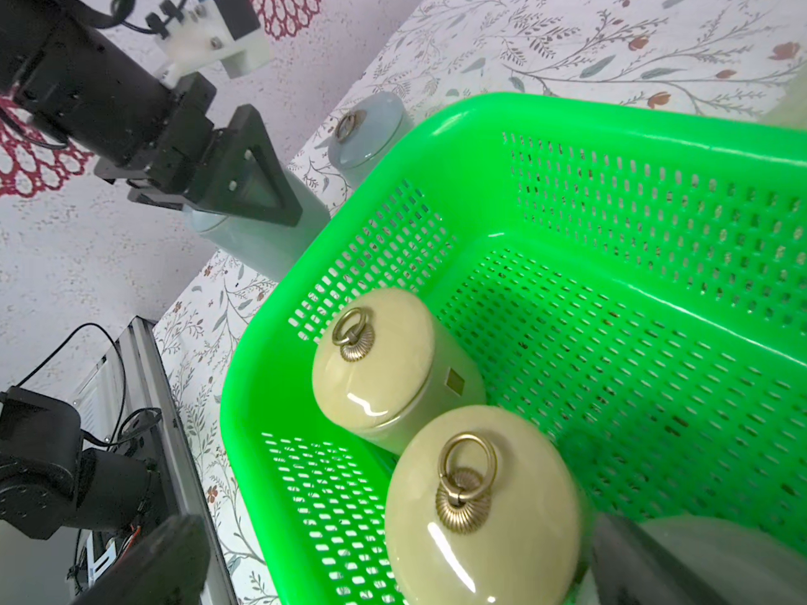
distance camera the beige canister 151 mm
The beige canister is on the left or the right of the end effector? right
